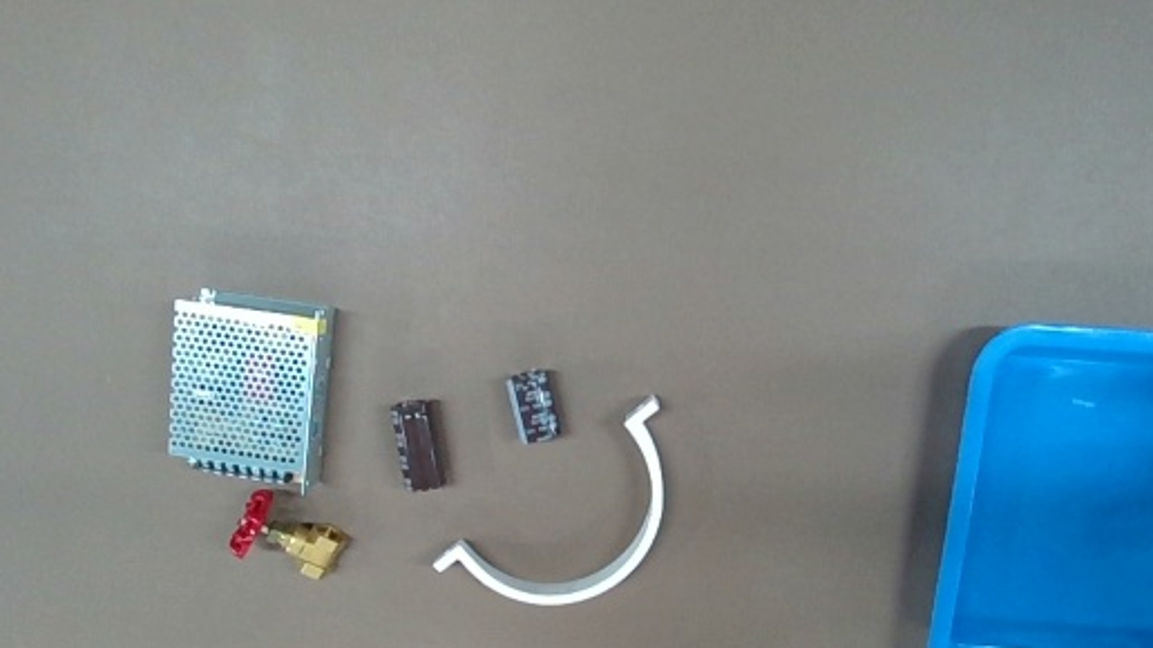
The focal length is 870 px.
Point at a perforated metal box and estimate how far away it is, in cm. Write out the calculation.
Pixel: (249, 354)
Edges: (241, 476), (255, 298)
Size in pixels = √((255 - 241)² + (476 - 298)²) = 179 px
Real size ≈ 12.4 cm
Distance = focal length · real size / size in pixels = 870 · 12.4 / 179 = 60.3 cm
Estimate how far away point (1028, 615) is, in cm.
63.3
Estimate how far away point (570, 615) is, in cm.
65.1
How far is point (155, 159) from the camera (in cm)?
59.9
